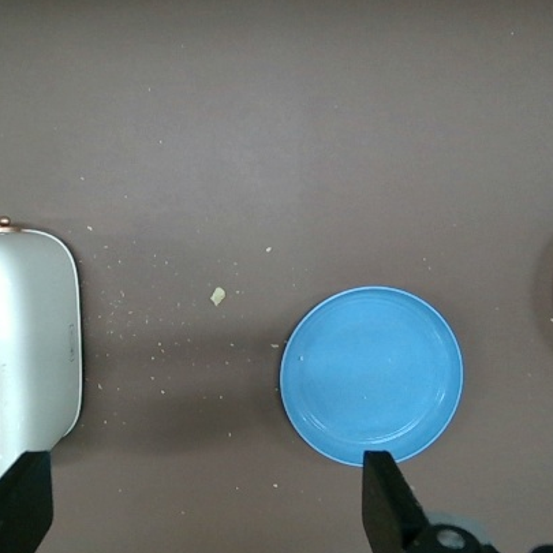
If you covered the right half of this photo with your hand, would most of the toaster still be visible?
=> yes
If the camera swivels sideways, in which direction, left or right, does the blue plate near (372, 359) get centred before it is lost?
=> right
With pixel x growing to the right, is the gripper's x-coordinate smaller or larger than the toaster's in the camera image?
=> larger
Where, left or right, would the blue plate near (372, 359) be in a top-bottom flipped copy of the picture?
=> right
